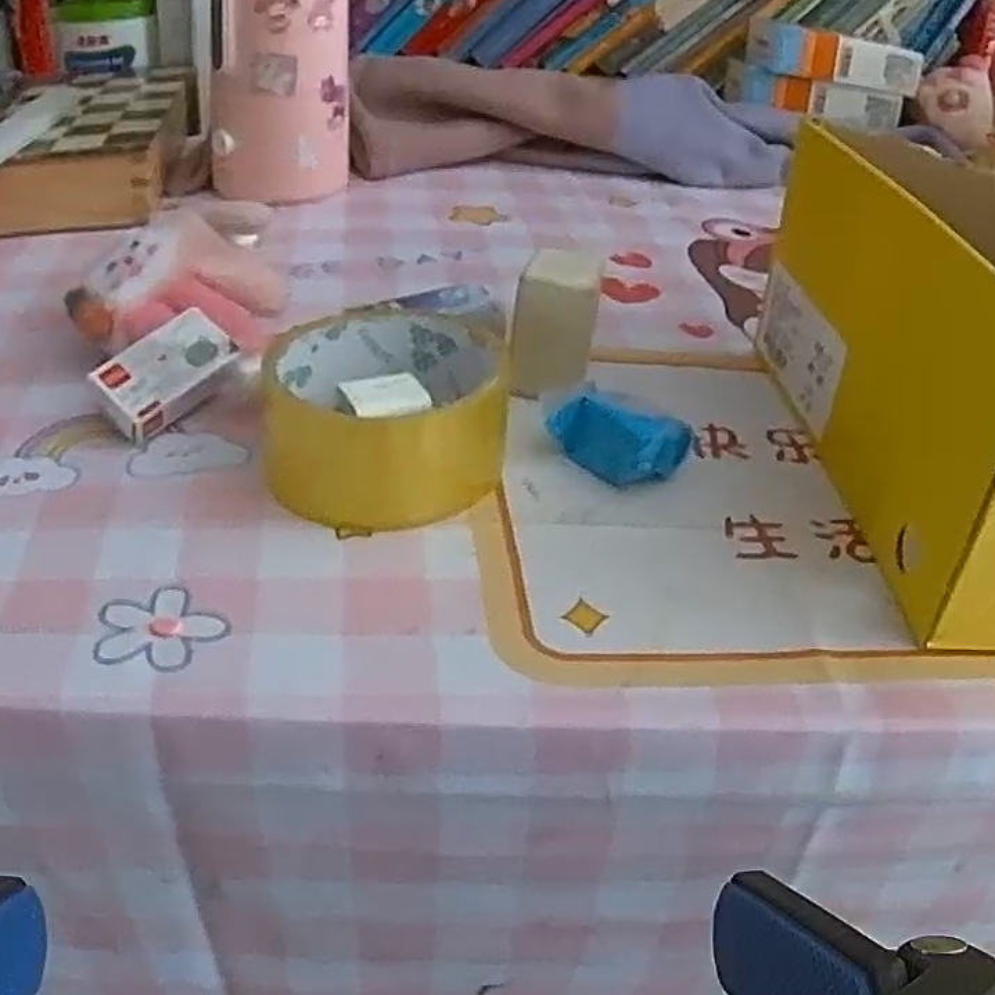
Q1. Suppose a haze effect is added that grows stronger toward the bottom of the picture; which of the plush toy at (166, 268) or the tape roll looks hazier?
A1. the tape roll

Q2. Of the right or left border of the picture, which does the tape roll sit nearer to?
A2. left

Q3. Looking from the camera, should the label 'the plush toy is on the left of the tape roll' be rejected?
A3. no

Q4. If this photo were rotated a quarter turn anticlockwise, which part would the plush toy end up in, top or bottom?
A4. bottom

